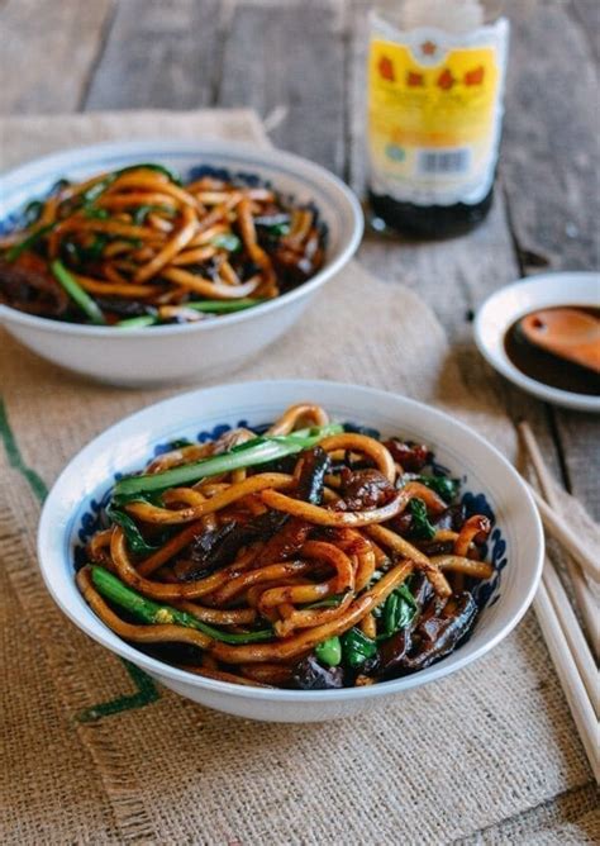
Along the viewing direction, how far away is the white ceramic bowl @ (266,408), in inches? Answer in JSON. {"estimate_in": 27.0}
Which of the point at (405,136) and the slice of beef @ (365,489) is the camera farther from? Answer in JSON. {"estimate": "point at (405,136)"}
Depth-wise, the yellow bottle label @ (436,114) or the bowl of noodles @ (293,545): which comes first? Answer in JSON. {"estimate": "bowl of noodles"}
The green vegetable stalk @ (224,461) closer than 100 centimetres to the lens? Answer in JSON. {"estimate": true}
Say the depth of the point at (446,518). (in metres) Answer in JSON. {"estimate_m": 0.630}
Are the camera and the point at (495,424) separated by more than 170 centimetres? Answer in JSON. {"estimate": false}
